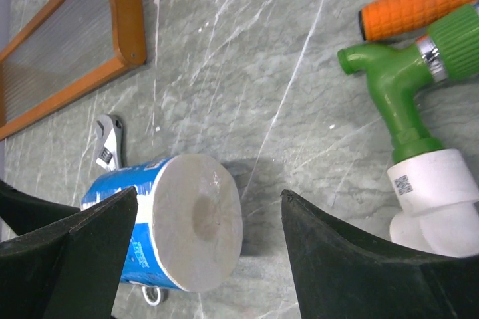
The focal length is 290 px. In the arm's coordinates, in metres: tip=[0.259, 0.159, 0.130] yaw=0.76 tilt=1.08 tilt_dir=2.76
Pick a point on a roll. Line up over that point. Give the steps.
Roll: at (186, 238)
Spot straight below the gripper: (299, 187)
Gap right in the picture ≈ -0.049 m
Gap up in the picture ≈ -0.035 m
Picture right, in the arm's axes = (cos(yaw), sin(yaw)) = (cos(0.76), sin(0.76)) = (0.725, 0.689)
Picture up, in the arm's axes = (-sin(yaw), cos(yaw)) = (-0.689, 0.725)
Move = gap right × picture right + gap up × picture up = -0.049 × (0.725, 0.689) + (-0.035) × (-0.689, 0.725) = (-0.011, -0.059) m
Goal = tip + move = (0.259, 0.159) + (-0.011, -0.059) = (0.248, 0.100) m
Length of the move = √((-0.011)² + (-0.059)²) = 0.060 m
Lined up before the move (within 0.02 m)? 0.060 ≥ 0.02, so no
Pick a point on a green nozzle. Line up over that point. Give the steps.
Green nozzle: at (402, 70)
Spot straight below the gripper: (299, 187)
Gap right in the picture ≈ 0.080 m
Gap up in the picture ≈ 0.076 m
Picture right, in the arm's axes = (cos(yaw), sin(yaw)) = (cos(0.76), sin(0.76)) = (0.725, 0.689)
Picture up, in the arm's axes = (-sin(yaw), cos(yaw)) = (-0.689, 0.725)
Move = gap right × picture right + gap up × picture up = 0.080 × (0.725, 0.689) + 0.076 × (-0.689, 0.725) = (0.006, 0.110) m
Goal = tip + move = (0.259, 0.159) + (0.006, 0.110) = (0.265, 0.269) m
Length of the move = √(0.006² + 0.110²) = 0.110 m
Lined up before the move (within 0.02 m)? 0.110 ≥ 0.02, so no
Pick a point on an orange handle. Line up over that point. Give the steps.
Orange handle: at (390, 18)
Spot straight below the gripper: (299, 187)
Gap right in the picture ≈ 0.074 m
Gap up in the picture ≈ 0.112 m
Picture right, in the arm's axes = (cos(yaw), sin(yaw)) = (cos(0.76), sin(0.76)) = (0.725, 0.689)
Picture up, in the arm's axes = (-sin(yaw), cos(yaw)) = (-0.689, 0.725)
Move = gap right × picture right + gap up × picture up = 0.074 × (0.725, 0.689) + 0.112 × (-0.689, 0.725) = (-0.024, 0.132) m
Goal = tip + move = (0.259, 0.159) + (-0.024, 0.132) = (0.235, 0.291) m
Length of the move = √((-0.024)² + 0.132²) = 0.134 m
Lined up before the move (within 0.02 m)? 0.134 ≥ 0.02, so no
